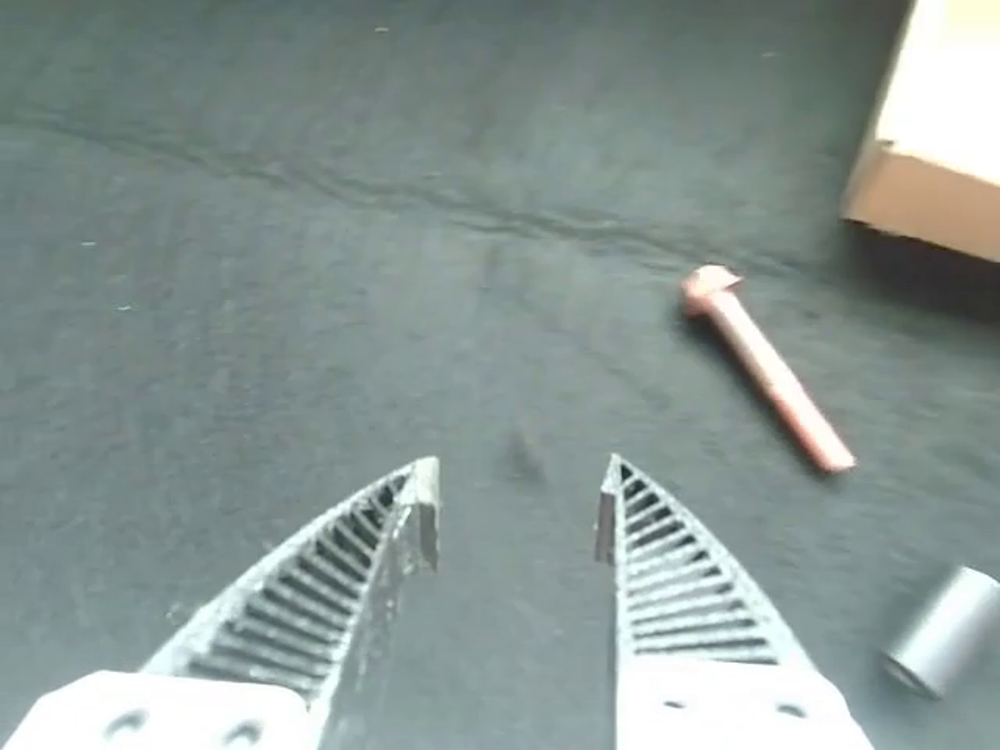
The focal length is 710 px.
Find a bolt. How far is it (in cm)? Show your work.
Pixel: (766, 367)
Opposite edges: (698, 269), (824, 470)
Size in pixels = √((824 - 698)² + (470 - 269)²) = 237 px
Physical size ≈ 7.3 cm
Depth = focal length · physical size / size in pixels = 710 · 7.3 / 237 = 21.9 cm
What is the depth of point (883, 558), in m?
0.21
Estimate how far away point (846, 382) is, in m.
0.23
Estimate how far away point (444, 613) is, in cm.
20.0
